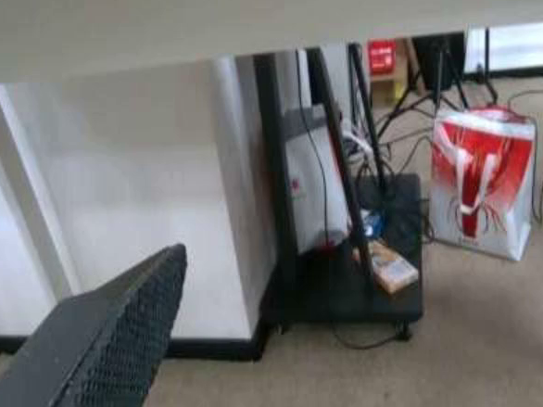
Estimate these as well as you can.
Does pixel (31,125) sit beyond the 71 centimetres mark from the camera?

yes

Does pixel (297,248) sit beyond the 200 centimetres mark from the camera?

no

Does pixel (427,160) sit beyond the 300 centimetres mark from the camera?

no

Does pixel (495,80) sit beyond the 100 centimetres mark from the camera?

yes

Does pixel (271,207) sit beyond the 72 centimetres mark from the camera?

yes

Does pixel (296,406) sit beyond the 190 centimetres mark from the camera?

no

